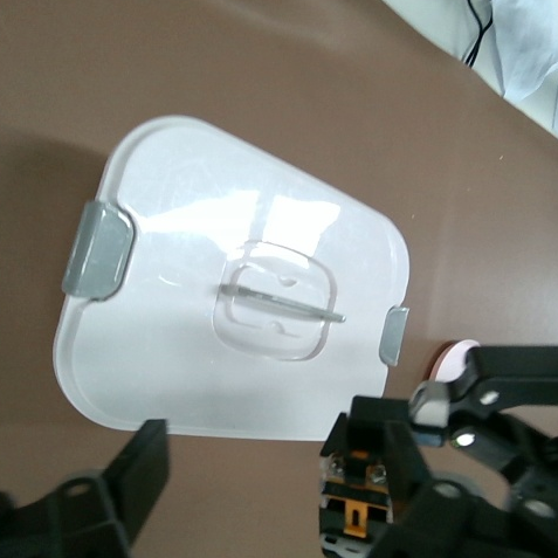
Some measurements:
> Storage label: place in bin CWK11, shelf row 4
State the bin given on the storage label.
The bin on the label is CWK11.
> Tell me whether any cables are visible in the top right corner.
Yes, dark cables are visible.
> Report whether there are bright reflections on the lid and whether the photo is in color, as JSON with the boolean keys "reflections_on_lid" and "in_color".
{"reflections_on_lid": true, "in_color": true}
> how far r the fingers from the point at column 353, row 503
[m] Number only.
0.047
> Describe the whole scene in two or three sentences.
A white, rounded rectangular container lid with grey clips on two sides sits on a brown surface. Black gripper parts reach in from the bottom corners, and a round pale object is partly hidden at the right. Some whitish material and dark cables show in the top right corner.
